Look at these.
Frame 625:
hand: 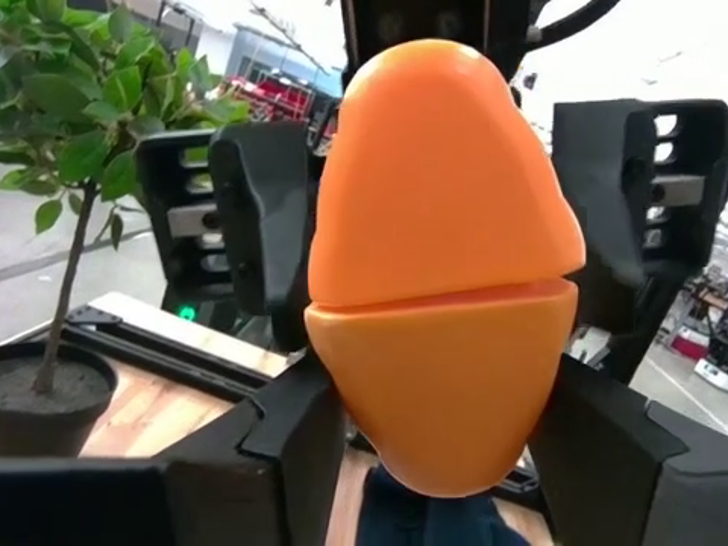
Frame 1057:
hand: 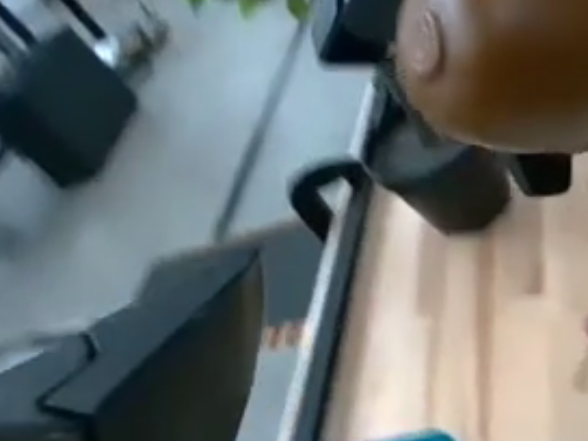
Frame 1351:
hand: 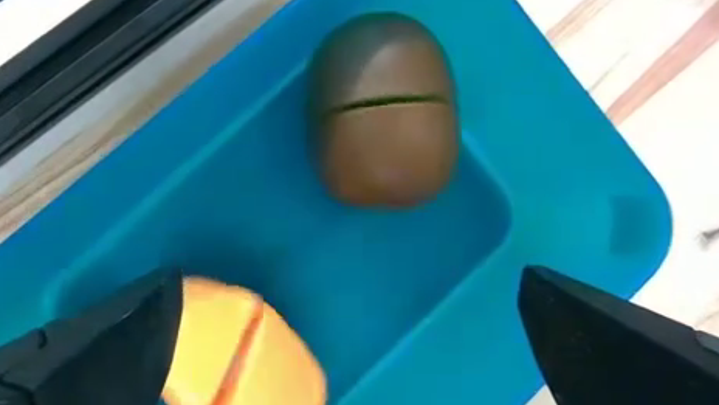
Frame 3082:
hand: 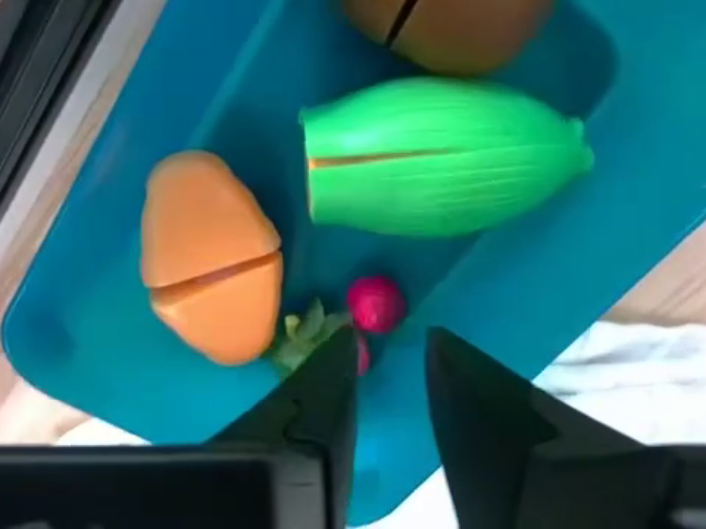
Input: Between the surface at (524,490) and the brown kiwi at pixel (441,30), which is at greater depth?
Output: The brown kiwi at pixel (441,30)
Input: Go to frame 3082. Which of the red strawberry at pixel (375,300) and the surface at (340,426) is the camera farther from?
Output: The red strawberry at pixel (375,300)
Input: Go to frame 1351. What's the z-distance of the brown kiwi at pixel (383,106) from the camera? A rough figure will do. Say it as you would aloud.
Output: One hundred fifty-six millimetres
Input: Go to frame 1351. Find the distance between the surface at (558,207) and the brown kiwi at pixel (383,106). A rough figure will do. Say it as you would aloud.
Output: Seventy-nine millimetres
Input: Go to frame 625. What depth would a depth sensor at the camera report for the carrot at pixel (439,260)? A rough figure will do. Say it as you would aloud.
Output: Seventy-four millimetres
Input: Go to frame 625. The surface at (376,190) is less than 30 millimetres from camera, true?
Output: No
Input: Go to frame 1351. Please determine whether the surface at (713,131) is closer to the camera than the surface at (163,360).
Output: No
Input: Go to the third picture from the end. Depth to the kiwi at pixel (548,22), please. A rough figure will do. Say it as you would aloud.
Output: One hundred eleven millimetres
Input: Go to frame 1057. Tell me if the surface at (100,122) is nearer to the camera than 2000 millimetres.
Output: No
